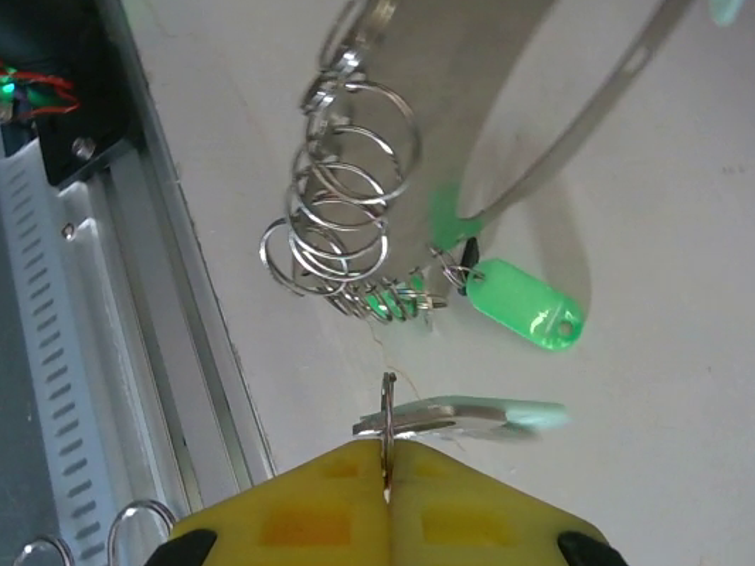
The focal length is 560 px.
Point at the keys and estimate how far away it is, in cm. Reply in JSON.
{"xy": [461, 416], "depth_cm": 22.7}
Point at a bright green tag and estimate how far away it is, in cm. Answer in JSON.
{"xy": [531, 302], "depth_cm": 21.8}
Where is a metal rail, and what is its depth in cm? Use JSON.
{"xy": [143, 286], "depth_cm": 30.6}
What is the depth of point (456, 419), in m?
0.227
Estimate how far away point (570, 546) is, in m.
0.061
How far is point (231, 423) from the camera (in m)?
0.268
